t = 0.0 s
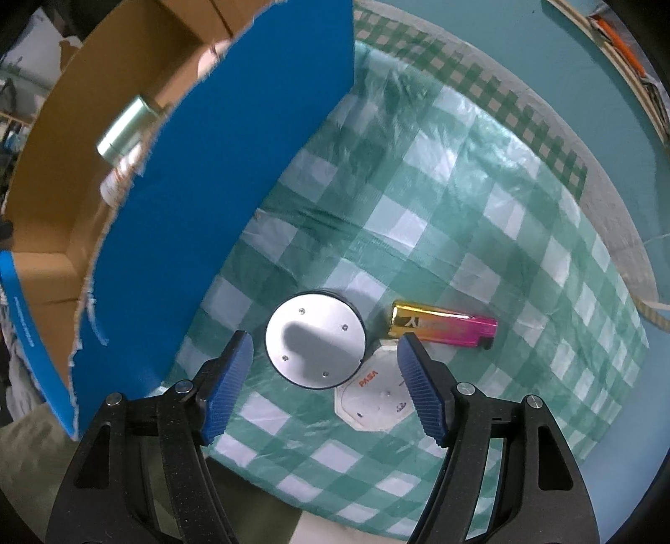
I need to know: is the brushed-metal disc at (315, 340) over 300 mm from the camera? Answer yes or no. No.
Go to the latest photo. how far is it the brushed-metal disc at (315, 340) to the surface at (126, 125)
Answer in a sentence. My estimate is 226 mm.
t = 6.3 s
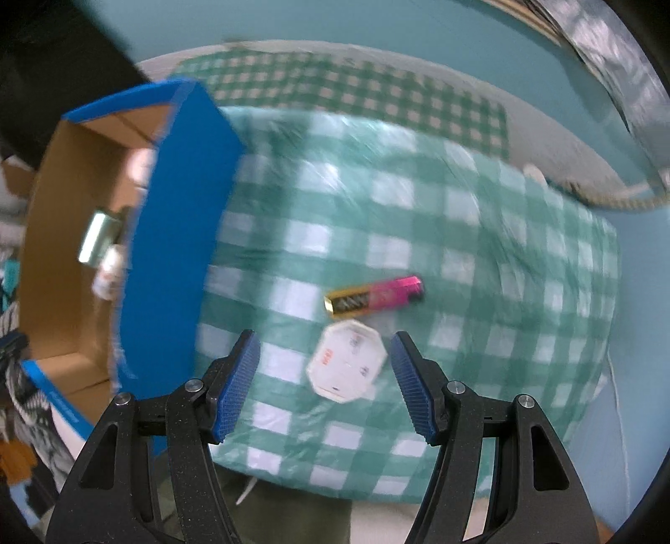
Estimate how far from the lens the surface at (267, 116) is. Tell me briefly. 229 mm or so.
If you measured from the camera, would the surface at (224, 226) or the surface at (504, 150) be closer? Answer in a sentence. The nearer one is the surface at (224, 226).
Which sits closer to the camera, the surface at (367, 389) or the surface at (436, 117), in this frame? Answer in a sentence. The surface at (367, 389) is nearer the lens.
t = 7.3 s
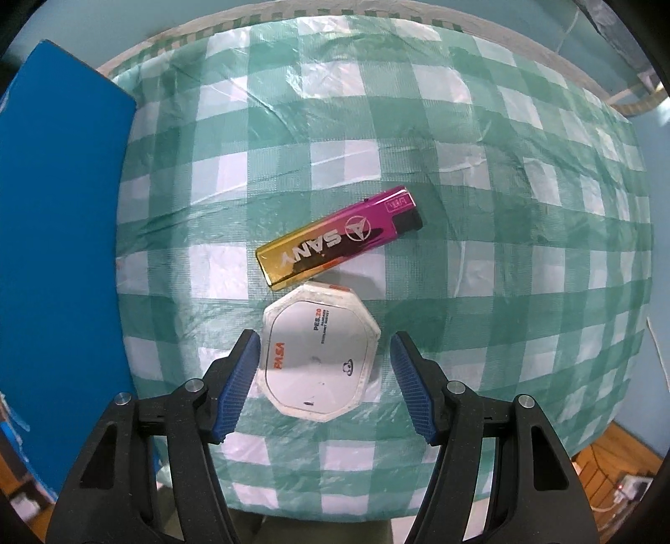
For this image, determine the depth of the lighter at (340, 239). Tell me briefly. Close to 116 mm.
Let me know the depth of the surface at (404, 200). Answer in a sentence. The depth is 113 mm.
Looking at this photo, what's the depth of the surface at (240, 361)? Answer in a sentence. The depth is 90 mm.
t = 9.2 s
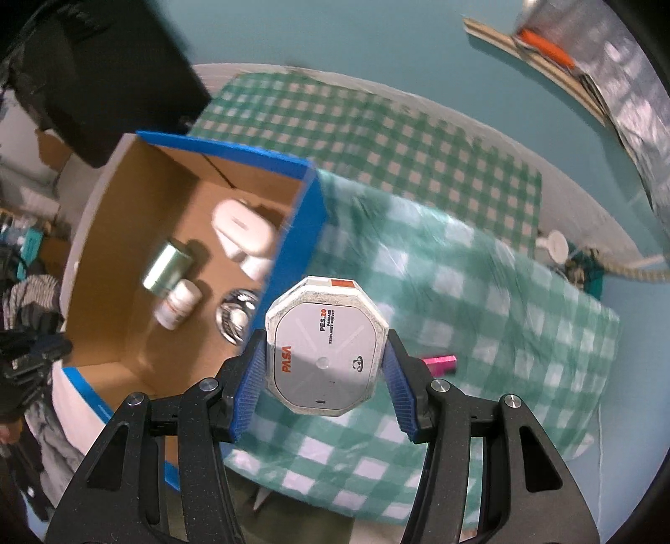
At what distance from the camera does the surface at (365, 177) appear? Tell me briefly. 627 mm, roughly.
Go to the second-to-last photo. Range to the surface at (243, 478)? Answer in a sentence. That's 141 mm.
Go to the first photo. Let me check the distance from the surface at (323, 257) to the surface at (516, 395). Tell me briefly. 201 mm or so.
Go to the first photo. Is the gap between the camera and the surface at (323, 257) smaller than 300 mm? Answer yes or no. Yes.
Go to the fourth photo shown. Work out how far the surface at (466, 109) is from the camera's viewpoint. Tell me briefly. Somewhere near 550 mm.
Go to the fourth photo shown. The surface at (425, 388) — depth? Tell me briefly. Around 75 mm.
